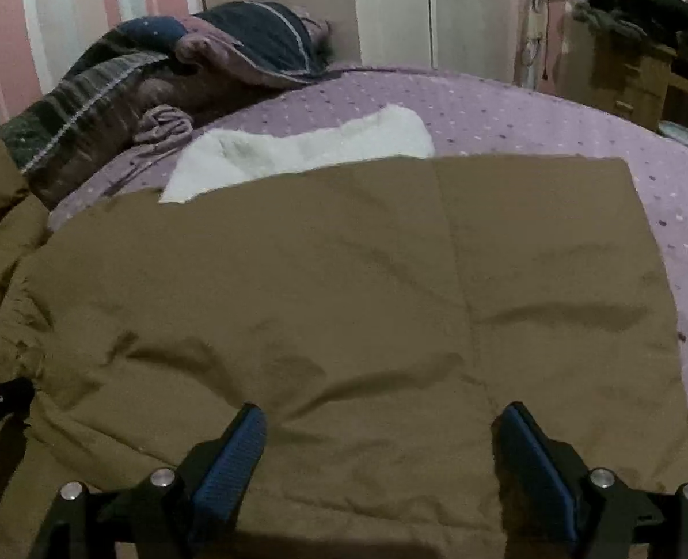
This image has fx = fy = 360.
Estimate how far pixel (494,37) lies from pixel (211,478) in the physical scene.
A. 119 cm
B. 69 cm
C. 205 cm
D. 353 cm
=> C
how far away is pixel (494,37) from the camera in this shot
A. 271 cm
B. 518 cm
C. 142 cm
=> C
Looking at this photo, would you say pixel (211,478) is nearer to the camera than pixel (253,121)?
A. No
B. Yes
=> B
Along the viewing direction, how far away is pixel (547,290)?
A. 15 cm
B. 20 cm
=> A
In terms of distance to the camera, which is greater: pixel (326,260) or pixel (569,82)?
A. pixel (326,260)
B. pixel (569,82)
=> B
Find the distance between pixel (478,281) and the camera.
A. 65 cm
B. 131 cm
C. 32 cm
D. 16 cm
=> D
